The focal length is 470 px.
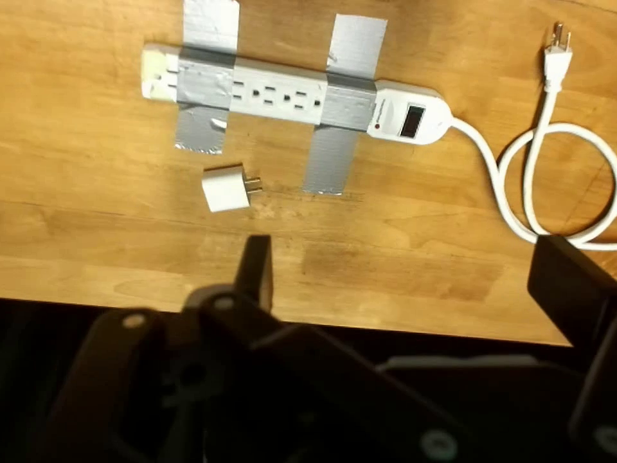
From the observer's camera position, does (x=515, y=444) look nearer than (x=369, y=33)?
Yes

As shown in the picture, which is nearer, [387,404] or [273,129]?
[387,404]

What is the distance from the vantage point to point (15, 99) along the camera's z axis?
0.458 metres

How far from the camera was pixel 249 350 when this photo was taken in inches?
3.78

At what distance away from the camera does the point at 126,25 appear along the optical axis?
16.71 inches

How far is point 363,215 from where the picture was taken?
0.553 metres

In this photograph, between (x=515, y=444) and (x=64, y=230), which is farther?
(x=64, y=230)

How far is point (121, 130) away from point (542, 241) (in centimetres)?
43.2

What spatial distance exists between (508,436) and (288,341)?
0.041 m

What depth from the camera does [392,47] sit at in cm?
44.5

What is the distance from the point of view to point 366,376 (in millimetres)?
81

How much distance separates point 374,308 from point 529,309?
22.6 centimetres

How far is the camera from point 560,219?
0.573 metres

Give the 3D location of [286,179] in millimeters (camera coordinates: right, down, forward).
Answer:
(-23, -58, 519)

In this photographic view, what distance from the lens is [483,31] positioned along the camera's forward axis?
1.444 feet

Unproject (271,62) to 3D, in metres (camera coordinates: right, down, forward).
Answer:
(-0.034, -0.159, 0.447)

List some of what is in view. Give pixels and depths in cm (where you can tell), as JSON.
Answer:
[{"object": "extension cable", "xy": [279, 93]}, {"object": "white charging adaptor", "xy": [225, 188], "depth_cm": 50.8}]

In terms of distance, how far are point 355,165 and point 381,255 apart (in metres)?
0.134
